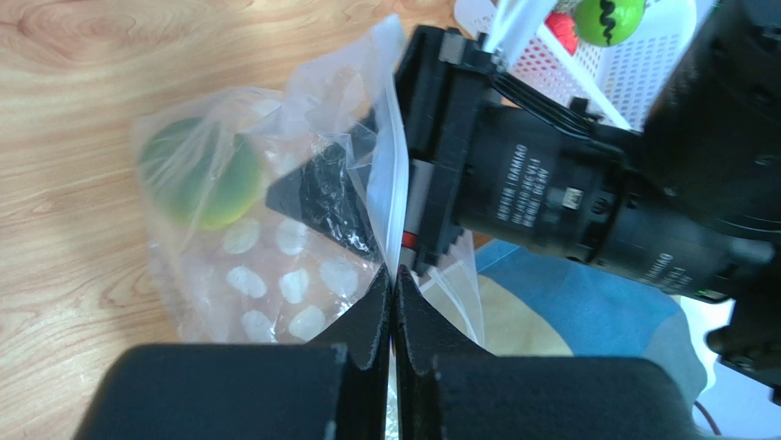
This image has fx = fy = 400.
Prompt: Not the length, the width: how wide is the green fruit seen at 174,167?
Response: 3.2 inches.

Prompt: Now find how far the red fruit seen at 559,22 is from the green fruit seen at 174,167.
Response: 16.6 inches.

